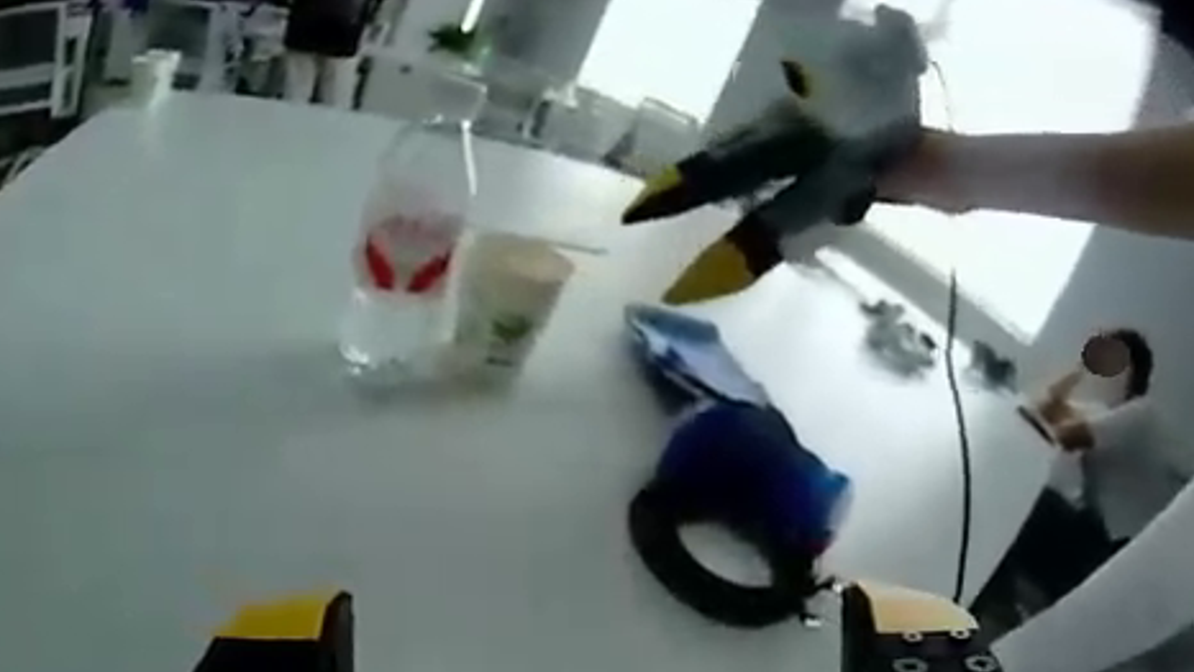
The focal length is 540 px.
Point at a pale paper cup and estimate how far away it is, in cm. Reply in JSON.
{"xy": [513, 278], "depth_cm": 31.1}
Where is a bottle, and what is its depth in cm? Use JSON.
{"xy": [416, 209], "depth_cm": 25.3}
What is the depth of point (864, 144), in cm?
23.9
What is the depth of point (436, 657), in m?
0.18
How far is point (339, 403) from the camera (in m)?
0.28
